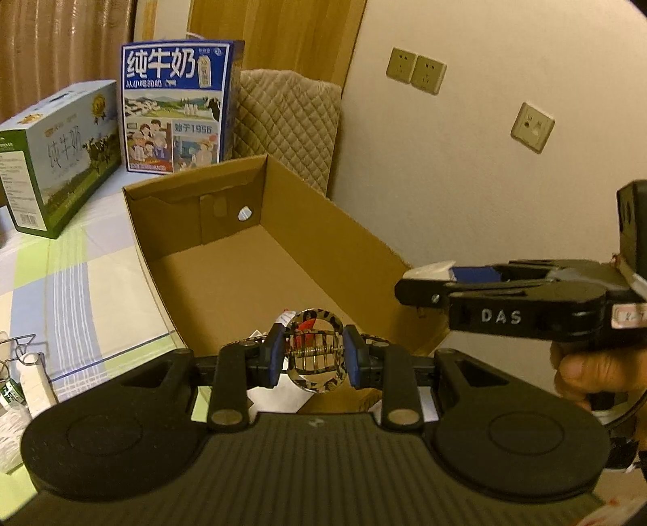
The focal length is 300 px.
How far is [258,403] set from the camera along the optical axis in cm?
26.4

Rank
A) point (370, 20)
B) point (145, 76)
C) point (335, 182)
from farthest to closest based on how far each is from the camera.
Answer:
point (335, 182)
point (370, 20)
point (145, 76)

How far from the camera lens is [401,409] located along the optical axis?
6.3 cm

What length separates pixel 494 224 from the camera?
25.35 inches

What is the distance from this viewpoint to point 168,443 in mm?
48

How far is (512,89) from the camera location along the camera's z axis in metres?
0.49

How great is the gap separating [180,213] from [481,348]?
32.17 inches

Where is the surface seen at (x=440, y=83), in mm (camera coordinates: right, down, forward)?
(306, -430, 614)

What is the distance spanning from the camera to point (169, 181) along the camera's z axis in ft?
1.09

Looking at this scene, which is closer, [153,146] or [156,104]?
[156,104]

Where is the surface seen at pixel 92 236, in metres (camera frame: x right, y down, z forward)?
(-0.365, -0.035, 0.395)

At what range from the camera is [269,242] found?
0.47 m

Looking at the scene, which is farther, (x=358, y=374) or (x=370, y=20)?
(x=370, y=20)

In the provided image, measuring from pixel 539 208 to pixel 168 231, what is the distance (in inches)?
28.67

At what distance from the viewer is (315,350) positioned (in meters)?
0.13

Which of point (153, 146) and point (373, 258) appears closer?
point (373, 258)

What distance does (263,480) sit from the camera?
0.139 feet

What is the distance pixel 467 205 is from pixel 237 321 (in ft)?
2.02

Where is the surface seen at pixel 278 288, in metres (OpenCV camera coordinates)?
(-0.052, 0.042, 0.408)

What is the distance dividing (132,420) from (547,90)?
0.76 metres

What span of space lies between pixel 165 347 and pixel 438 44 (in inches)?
32.82

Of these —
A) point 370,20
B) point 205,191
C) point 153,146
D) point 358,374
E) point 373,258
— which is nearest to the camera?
point 358,374

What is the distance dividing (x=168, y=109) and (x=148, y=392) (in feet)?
1.82
